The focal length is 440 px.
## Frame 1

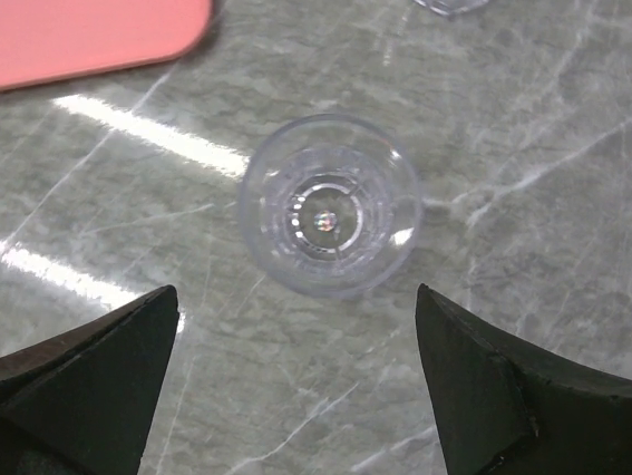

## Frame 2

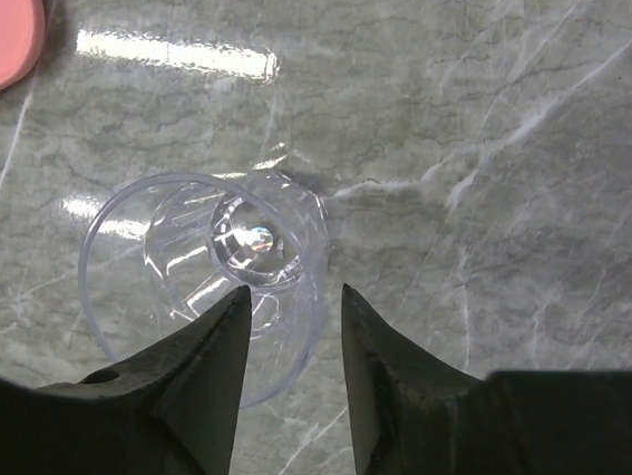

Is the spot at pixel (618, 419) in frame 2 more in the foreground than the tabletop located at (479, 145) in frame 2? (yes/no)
yes

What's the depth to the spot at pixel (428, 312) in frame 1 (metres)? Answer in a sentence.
It's about 0.13 meters away.

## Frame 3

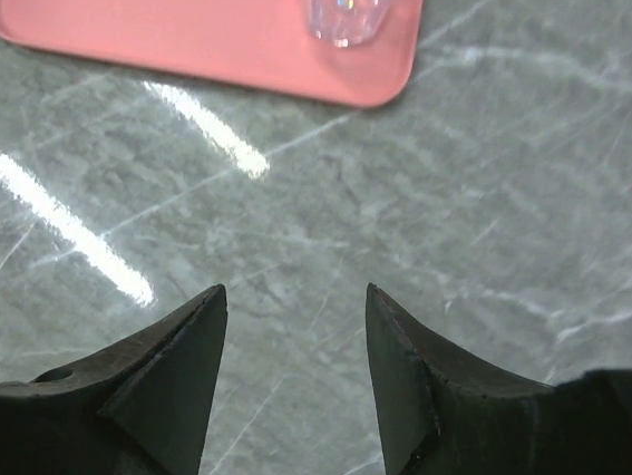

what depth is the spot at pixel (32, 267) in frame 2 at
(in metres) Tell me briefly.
0.26 meters from the camera.

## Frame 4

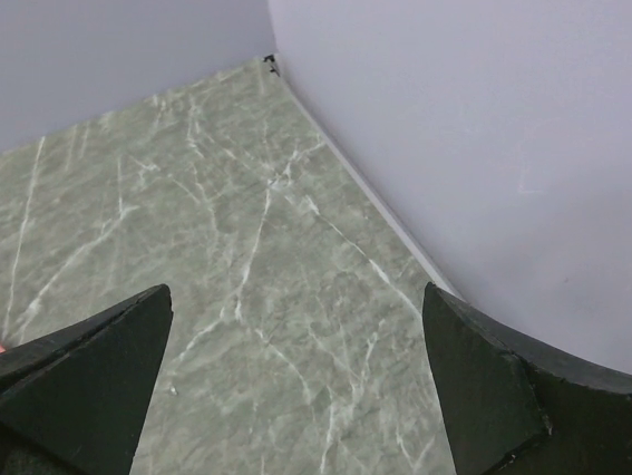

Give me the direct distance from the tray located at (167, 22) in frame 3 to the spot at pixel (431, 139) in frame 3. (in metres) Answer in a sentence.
I'd say 0.21 meters.

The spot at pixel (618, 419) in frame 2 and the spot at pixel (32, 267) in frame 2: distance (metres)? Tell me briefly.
Best guess: 0.29 meters.

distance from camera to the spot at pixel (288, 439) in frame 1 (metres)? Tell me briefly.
Roughly 0.29 meters from the viewpoint.

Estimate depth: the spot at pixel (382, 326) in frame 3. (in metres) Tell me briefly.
0.11 meters from the camera.

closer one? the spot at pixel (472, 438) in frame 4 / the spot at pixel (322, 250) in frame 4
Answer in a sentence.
I'd say the spot at pixel (472, 438) in frame 4.

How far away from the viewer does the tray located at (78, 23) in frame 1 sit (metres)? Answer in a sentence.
That's 0.29 meters.

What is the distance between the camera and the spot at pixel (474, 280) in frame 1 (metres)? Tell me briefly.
0.28 meters from the camera.

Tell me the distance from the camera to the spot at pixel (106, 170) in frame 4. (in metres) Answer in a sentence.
It's 0.55 meters away.

